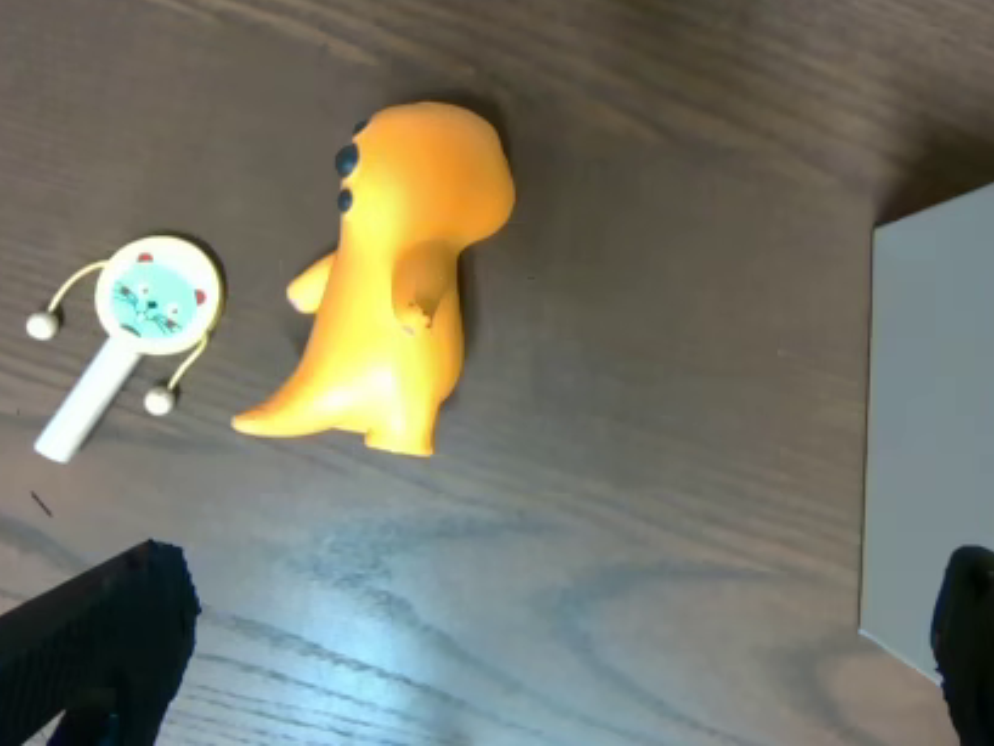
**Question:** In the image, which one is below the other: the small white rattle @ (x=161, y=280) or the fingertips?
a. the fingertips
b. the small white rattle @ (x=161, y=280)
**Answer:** a.

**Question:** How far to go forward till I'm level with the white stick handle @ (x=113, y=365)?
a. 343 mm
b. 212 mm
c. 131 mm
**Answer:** b.

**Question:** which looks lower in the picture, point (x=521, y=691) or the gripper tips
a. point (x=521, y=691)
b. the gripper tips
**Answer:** a.

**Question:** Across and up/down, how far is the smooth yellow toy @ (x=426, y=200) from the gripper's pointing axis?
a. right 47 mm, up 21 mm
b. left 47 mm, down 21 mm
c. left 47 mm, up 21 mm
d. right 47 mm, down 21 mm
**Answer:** b.

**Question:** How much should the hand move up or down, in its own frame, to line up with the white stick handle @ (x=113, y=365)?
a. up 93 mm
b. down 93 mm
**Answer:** b.

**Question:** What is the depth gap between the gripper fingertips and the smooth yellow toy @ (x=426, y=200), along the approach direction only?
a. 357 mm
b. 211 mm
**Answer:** b.

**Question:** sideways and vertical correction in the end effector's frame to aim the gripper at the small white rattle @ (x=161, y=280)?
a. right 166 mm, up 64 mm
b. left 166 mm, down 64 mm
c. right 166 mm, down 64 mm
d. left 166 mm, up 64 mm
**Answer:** b.

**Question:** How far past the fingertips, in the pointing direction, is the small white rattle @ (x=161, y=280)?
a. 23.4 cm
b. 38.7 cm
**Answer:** a.

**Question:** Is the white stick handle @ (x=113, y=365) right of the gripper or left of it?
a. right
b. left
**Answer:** b.

